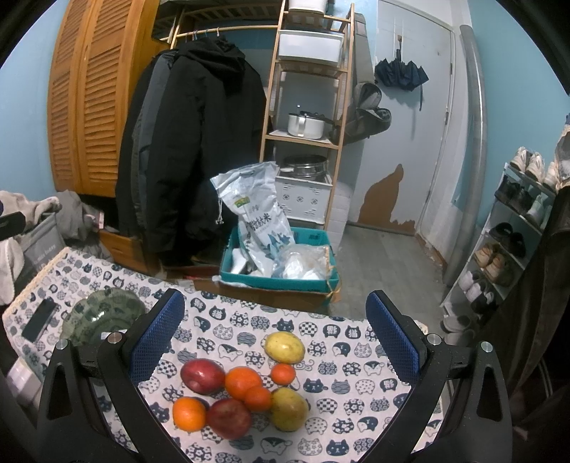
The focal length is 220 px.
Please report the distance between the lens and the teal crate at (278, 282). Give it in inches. 24.2
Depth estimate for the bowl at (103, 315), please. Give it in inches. 15.6
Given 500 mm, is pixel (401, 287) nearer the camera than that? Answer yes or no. no
